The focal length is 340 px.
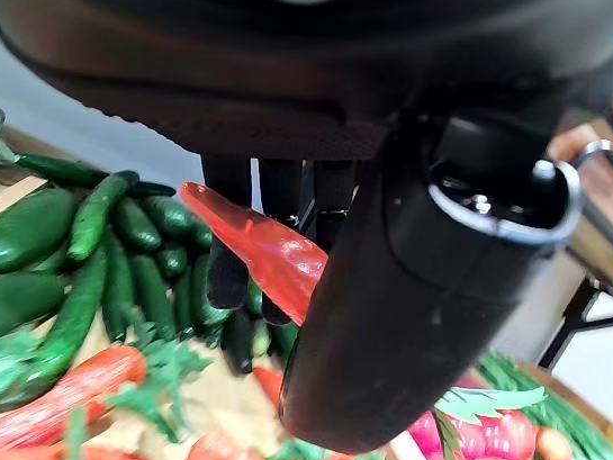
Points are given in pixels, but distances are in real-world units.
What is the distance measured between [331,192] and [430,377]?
4.03 inches

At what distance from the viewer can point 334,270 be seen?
6.8 cm

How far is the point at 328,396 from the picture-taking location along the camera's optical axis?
3.02 inches

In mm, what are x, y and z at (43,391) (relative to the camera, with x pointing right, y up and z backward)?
(-172, -106, -223)

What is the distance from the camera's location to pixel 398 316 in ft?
0.19

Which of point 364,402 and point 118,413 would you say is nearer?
point 364,402

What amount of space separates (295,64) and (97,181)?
52.9 centimetres

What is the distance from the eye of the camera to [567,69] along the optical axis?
5.0cm

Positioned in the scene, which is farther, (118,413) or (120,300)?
(120,300)

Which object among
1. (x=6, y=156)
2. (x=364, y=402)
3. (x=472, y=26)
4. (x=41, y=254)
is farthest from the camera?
(x=6, y=156)

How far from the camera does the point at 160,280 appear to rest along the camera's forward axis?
0.41m

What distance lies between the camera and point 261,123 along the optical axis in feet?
0.21

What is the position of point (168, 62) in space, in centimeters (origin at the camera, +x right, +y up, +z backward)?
(-2.0, 2.4, -5.1)

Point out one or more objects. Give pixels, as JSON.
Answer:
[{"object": "carrot", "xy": [255, 250]}]

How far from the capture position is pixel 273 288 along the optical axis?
106 millimetres

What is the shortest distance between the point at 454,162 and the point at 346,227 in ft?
0.07

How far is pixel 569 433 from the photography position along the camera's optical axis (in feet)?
1.87
